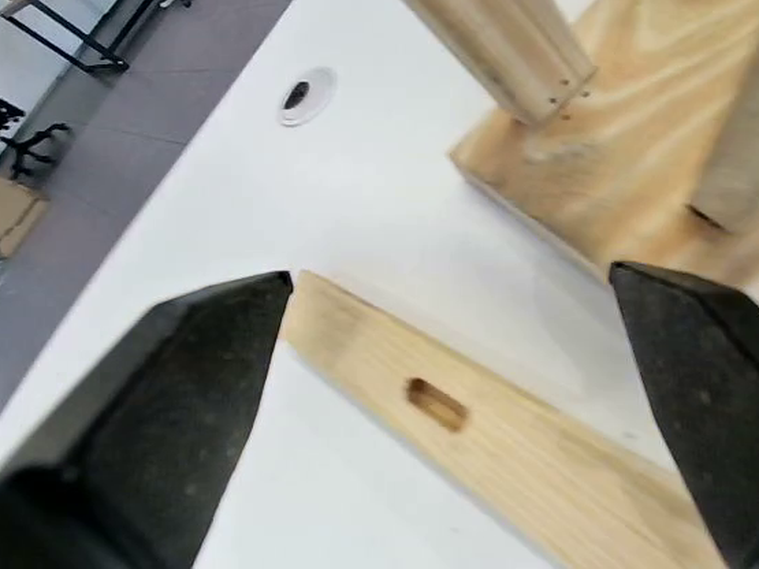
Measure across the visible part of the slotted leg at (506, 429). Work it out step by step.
Physical size ≈ 4.1 cm
Edges: (471, 494), (527, 393)
Size in the image = √((527 − 471)² + (494 − 393)²) = 115 px
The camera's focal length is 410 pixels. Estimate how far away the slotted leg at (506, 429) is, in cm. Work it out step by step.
Depth = focal length × physical size ÷ size in the image = 410 × 4.1 ÷ 115 = 14.6 cm
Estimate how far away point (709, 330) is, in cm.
6.4
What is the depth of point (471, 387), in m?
0.167
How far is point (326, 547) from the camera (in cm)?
18.1
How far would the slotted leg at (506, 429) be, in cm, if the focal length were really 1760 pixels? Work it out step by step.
Depth = focal length × physical size ÷ size in the image = 1760 × 4.1 ÷ 115 = 62.7 cm
